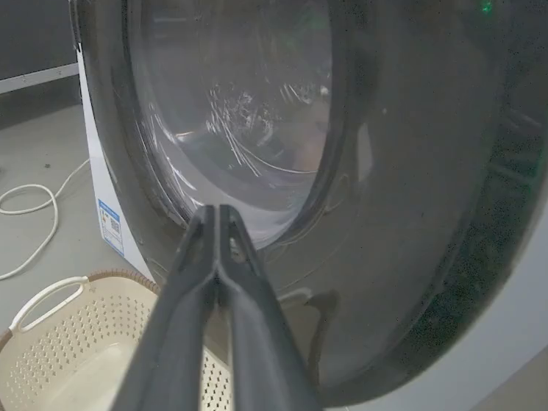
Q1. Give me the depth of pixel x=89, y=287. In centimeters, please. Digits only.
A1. 49.2

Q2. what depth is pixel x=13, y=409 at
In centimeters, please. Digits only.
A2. 37.8

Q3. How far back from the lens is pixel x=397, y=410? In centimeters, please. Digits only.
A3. 40.7

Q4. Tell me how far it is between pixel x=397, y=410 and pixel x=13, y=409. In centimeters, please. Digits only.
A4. 43.6

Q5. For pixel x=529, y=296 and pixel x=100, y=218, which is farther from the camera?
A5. pixel x=100, y=218

